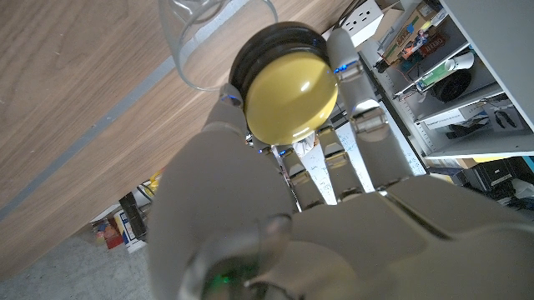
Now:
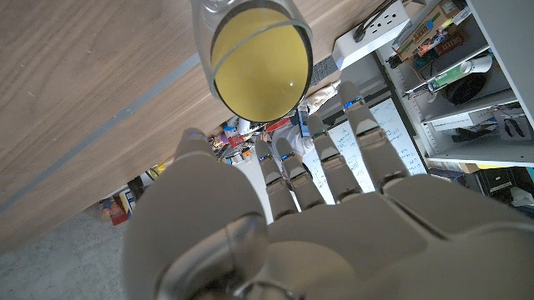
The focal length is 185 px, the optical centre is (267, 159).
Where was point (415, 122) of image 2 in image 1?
[409, 123]
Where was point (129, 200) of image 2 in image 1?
[124, 221]
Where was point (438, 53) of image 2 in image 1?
[422, 55]
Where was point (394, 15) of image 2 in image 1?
[368, 12]
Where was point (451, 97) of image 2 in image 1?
[440, 95]
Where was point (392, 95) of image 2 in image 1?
[383, 98]
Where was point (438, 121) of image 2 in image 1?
[430, 119]
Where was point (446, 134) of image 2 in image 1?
[440, 132]
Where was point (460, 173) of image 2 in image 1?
[459, 169]
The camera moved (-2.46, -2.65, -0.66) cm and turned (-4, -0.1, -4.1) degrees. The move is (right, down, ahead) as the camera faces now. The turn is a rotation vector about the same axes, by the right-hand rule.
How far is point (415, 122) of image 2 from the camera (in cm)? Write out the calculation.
Same point in image 1: (409, 123)
Lens distortion: small
Without the rotation = (409, 123) rotated by (4, 0.1, 4.1) degrees = (414, 120)
Parallax in y = 120 - 122 = -2 px, too small to triangulate
Depth by eye ≈ 176.1 cm
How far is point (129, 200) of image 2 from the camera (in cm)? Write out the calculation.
Same point in image 1: (124, 221)
Lens distortion: small
Without the rotation = (124, 221) rotated by (4, 0.1, 4.1) degrees = (124, 197)
Parallax in x = 124 - 129 = -5 px, too small to triangulate
Depth by eye ≈ 98.7 cm
